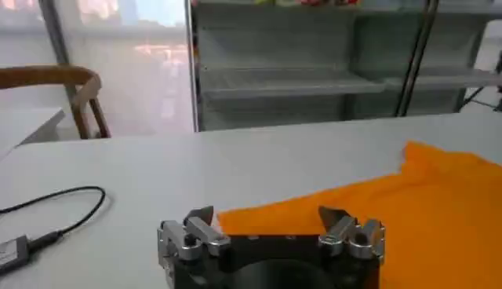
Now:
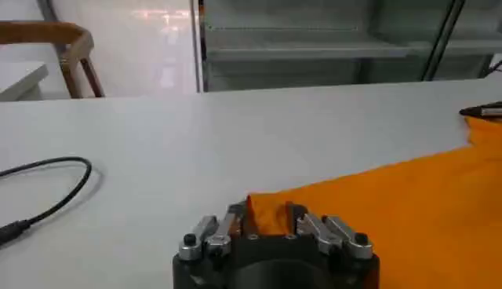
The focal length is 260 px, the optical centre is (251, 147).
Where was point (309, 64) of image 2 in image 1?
[297, 98]
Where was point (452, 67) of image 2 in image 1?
[430, 99]
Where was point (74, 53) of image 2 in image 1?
[84, 94]
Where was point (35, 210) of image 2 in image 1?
[64, 225]
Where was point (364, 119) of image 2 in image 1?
[323, 152]
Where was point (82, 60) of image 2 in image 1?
[91, 100]
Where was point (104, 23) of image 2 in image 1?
[111, 66]
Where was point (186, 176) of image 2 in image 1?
[176, 200]
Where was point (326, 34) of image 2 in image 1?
[311, 73]
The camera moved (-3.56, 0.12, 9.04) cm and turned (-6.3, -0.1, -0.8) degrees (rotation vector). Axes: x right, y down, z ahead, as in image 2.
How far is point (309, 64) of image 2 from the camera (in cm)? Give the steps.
In image 1: (297, 98)
Lens distortion: small
Corrected for the turn = (297, 98) rotated by (6.3, 0.1, 0.8) degrees = (300, 68)
Parallax in x = 300 - 309 = -9 px, too small to triangulate
Estimated depth ≈ 141.0 cm
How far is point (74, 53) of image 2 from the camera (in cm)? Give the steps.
In image 1: (84, 94)
Lens distortion: small
Corrected for the turn = (84, 94) rotated by (6.3, 0.1, 0.8) degrees = (81, 61)
Parallax in y = 61 - 53 = 8 px, too small to triangulate
Estimated depth ≈ 92.7 cm
